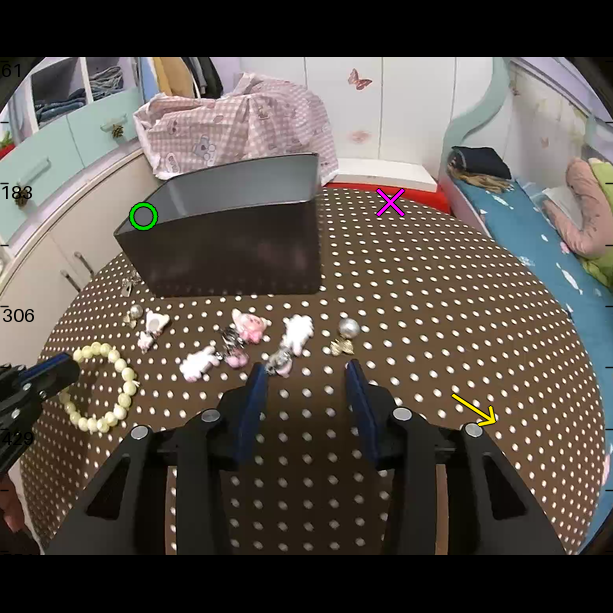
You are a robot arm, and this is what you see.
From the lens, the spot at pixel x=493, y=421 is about 9.7 cm away.
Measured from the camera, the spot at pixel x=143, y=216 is 15.7 cm away.
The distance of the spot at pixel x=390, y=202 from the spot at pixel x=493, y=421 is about 22.8 cm.
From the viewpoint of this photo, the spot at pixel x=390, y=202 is 23.9 cm away.
